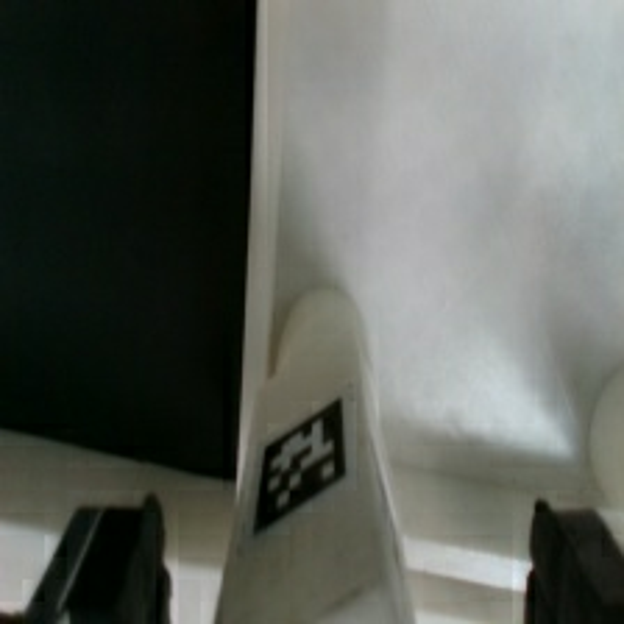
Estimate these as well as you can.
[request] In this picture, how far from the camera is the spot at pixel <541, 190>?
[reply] about 0.144 m
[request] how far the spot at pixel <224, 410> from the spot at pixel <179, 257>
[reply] about 0.034 m
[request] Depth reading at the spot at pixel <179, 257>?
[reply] about 0.148 m
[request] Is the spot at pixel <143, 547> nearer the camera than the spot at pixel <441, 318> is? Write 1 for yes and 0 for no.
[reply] 1
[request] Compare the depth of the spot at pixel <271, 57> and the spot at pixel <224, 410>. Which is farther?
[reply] the spot at pixel <224, 410>
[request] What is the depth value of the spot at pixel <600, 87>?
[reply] about 0.139 m
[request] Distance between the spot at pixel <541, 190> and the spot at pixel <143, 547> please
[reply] about 0.131 m
